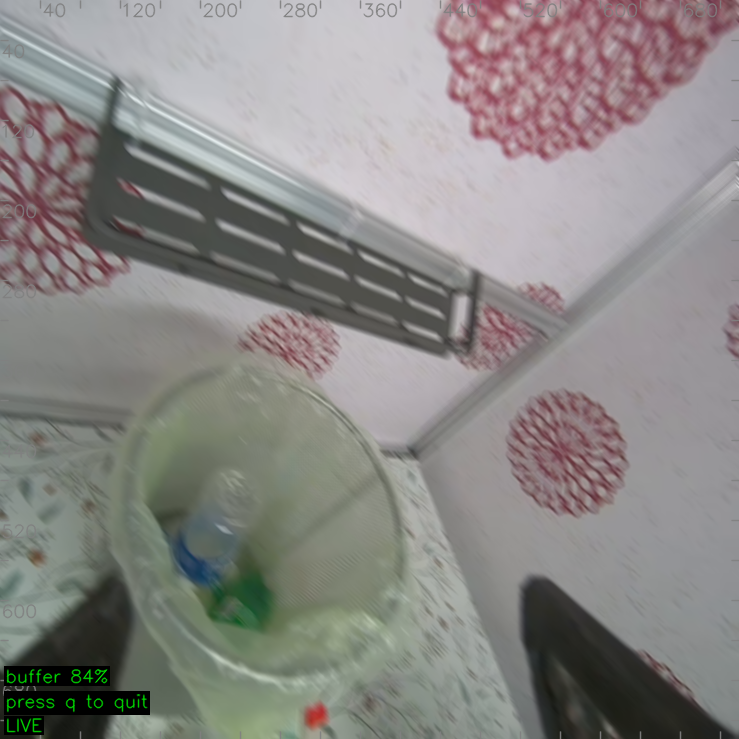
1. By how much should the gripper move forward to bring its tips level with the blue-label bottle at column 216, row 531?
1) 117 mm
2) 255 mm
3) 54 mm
2
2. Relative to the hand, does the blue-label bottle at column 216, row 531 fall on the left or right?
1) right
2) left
2
